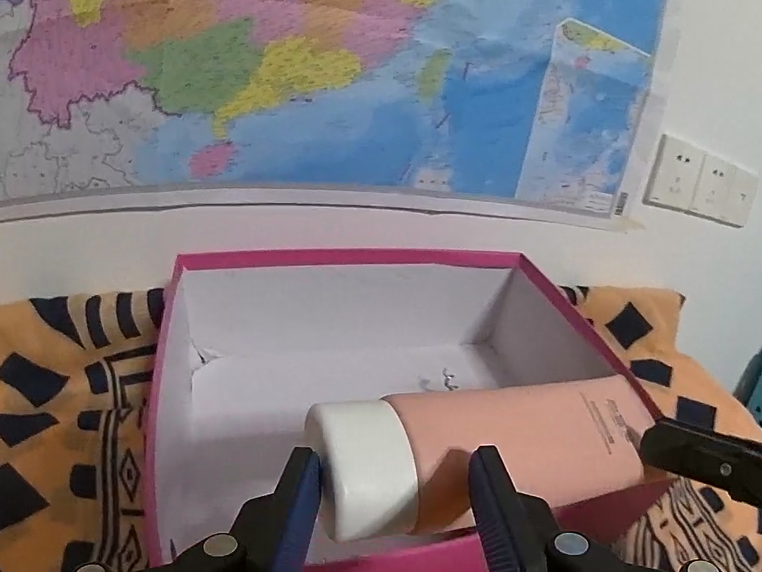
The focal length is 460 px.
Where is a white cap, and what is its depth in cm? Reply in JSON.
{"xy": [371, 474], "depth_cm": 11.4}
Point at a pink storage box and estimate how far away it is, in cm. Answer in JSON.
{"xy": [268, 333], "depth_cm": 36.8}
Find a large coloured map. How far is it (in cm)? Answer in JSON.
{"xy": [141, 51], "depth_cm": 24.5}
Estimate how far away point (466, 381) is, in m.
0.406
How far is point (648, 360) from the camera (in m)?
0.507
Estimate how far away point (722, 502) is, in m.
0.327
